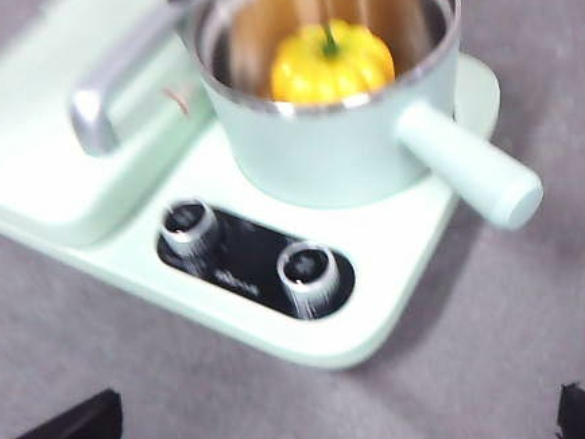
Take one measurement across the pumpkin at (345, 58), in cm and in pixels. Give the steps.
Actual size ≈ 7.7 cm
Endpoints: (269, 76), (389, 49)
Apparent size = √((389 − 269)² + (76 − 49)²) = 123 px
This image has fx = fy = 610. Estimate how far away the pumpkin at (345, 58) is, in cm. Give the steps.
Depth = focal length × actual size ÷ apparent size = 610 × 7.7 ÷ 123 = 38.2 cm
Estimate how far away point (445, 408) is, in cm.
36.1
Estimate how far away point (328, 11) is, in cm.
39.4
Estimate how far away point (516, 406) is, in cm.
35.7
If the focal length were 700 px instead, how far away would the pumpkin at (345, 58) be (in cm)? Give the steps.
Depth = focal length × actual size ÷ apparent size = 700 × 7.7 ÷ 123 = 43.8 cm
